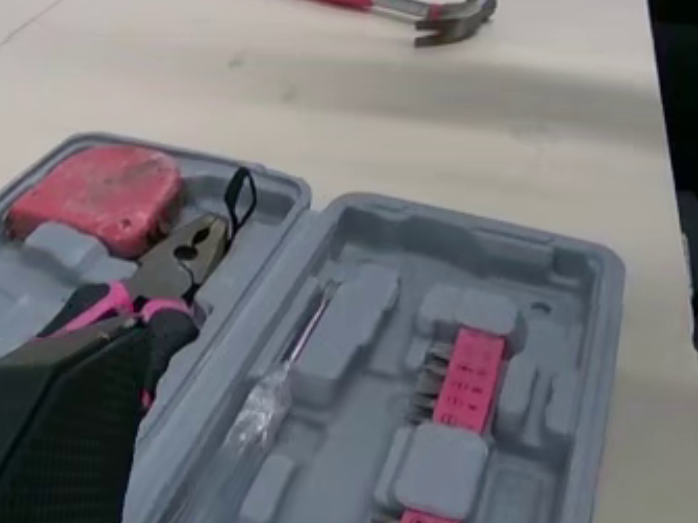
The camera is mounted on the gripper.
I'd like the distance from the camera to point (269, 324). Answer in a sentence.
The estimated depth of point (269, 324) from the camera is 10.9 inches.
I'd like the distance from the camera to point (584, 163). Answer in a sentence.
The estimated depth of point (584, 163) from the camera is 15.8 inches.
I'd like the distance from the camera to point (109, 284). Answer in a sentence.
The estimated depth of point (109, 284) from the camera is 11.3 inches.
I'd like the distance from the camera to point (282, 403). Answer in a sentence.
The estimated depth of point (282, 403) from the camera is 10.0 inches.
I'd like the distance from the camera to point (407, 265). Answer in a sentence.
The estimated depth of point (407, 265) from the camera is 12.8 inches.
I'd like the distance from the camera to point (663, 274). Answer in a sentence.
The estimated depth of point (663, 274) from the camera is 13.0 inches.
